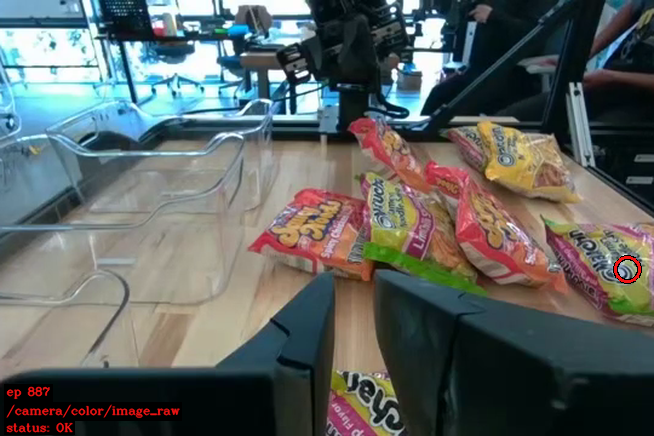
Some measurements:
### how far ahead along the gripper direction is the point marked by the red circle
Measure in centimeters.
about 20.3cm

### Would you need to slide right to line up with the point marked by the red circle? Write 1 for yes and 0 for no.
1

